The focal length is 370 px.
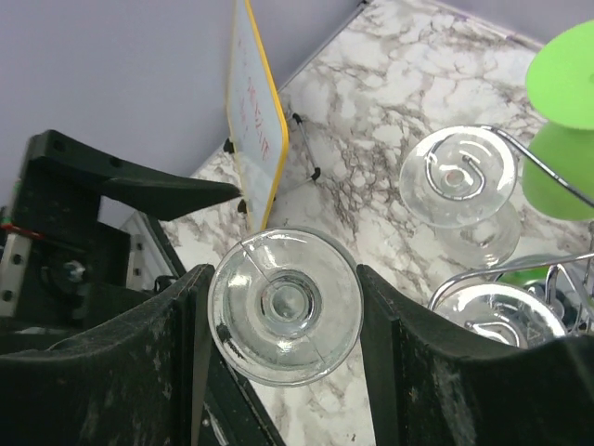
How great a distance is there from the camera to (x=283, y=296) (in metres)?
0.126

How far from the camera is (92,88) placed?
61.2 centimetres

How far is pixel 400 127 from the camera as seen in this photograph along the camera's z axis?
0.636m

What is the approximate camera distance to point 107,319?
0.747 ft

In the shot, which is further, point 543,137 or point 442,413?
point 543,137

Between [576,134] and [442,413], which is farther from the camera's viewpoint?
[576,134]

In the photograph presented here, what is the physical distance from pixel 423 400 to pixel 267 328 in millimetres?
68

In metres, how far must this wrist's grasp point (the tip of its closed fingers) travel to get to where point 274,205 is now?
0.546

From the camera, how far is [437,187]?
23.5 centimetres

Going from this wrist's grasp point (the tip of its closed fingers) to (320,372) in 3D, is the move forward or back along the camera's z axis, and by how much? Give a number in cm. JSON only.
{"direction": "back", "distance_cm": 3.0}

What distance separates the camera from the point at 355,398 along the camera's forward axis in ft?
1.713

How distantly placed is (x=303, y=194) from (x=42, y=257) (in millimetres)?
492

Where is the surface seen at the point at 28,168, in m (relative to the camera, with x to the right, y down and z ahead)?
(-0.160, -0.034, 0.212)

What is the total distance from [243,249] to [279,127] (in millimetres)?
323

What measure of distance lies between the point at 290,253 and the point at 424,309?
5.1 centimetres

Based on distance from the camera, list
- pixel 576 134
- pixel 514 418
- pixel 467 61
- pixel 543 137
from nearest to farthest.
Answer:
pixel 514 418, pixel 576 134, pixel 543 137, pixel 467 61

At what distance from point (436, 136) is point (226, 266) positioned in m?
0.177

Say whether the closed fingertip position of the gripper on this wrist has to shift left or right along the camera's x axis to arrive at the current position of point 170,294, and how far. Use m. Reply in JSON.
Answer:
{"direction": "left", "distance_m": 0.033}

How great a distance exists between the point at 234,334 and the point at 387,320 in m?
0.057

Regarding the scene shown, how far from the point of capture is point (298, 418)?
545mm

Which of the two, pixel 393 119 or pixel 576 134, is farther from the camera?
pixel 393 119

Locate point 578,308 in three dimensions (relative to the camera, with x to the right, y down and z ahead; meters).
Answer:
(0.336, 0.100, 0.433)

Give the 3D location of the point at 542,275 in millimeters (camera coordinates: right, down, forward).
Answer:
(314, 64, 466)

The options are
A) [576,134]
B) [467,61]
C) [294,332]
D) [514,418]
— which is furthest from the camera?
[467,61]

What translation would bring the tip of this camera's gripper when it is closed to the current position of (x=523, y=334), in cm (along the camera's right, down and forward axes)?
(12.0, 3.6, 3.5)

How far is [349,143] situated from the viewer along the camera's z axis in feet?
2.193

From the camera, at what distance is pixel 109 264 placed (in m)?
0.261
